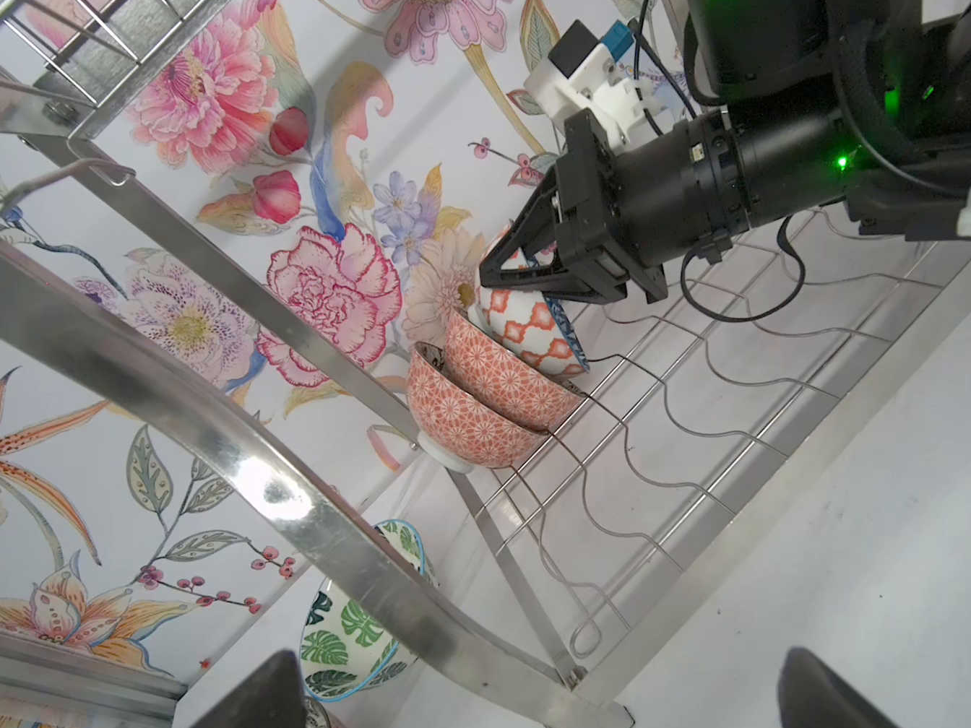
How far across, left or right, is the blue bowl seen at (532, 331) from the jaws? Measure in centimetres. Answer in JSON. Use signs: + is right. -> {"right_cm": -0.7}
